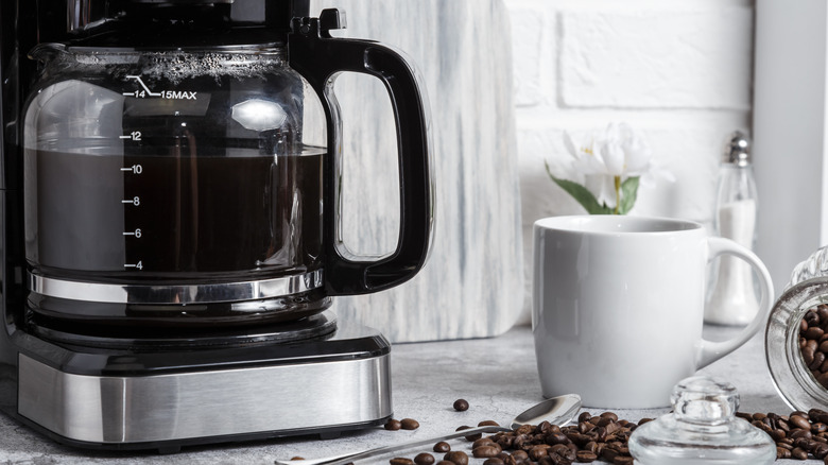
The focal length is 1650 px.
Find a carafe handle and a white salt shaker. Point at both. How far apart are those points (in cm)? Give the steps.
Carafe handle: at (409, 150), depth ≈ 77.9 cm
White salt shaker: at (737, 228), depth ≈ 104.0 cm
Offset in the image plane ≈ 20.9 cm
Depth offset = 104.0 - 77.9 = 26.1 cm
Distance = sqrt(offset in the image plane^2 + depth offset^2) = sqrt(20.9^2 + 26.1^2) = 33.4 cm
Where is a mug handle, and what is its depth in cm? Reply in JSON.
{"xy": [764, 303], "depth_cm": 84.5}
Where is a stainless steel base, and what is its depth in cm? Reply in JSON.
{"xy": [206, 399], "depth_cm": 73.7}
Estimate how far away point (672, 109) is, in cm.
107.6
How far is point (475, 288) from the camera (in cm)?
100.4
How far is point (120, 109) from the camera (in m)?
0.749
